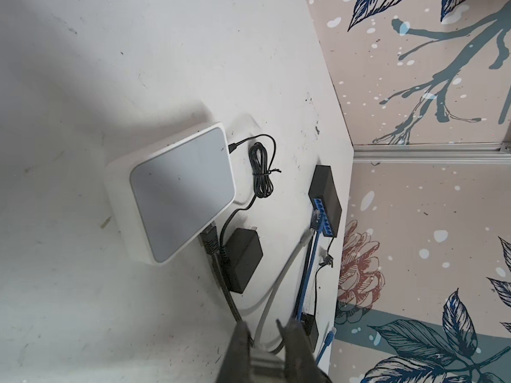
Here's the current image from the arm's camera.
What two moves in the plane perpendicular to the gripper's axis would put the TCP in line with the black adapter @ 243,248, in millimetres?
Left by 19 mm / down by 105 mm.
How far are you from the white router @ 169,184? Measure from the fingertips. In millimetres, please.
About 127 mm.
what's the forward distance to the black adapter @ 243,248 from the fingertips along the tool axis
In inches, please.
About 6.3 in.
